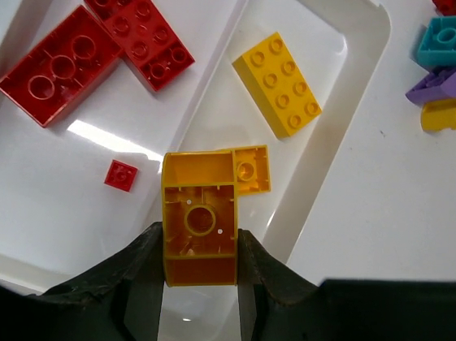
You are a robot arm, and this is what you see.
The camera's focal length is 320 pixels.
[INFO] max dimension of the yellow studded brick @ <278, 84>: 6.2 cm
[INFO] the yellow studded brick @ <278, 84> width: 3.6 cm
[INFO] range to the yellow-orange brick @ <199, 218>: 13.9 cm
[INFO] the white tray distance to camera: 19.5 cm
